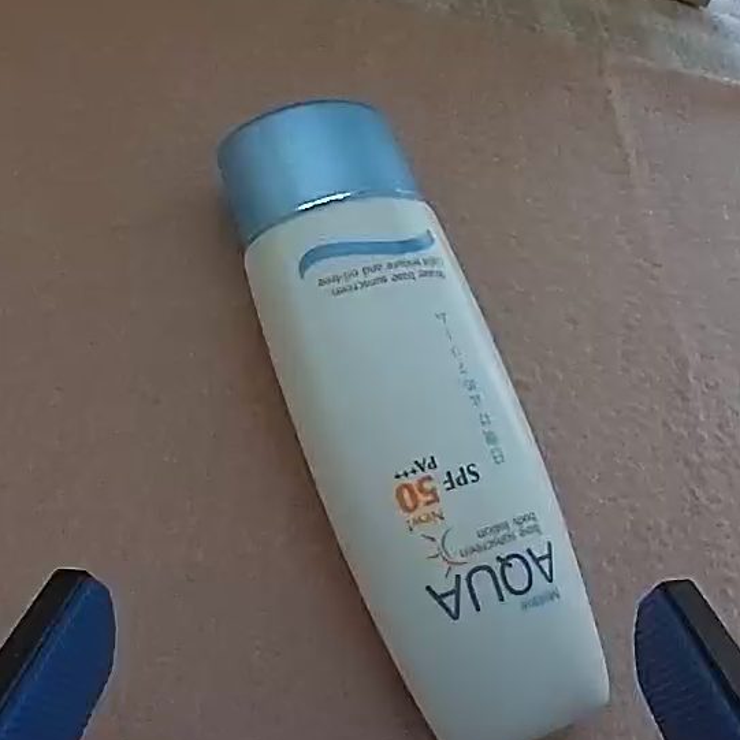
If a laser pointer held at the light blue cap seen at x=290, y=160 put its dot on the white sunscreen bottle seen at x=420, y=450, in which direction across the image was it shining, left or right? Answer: right
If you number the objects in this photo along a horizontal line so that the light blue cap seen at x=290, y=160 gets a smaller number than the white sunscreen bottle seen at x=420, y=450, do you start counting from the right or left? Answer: left
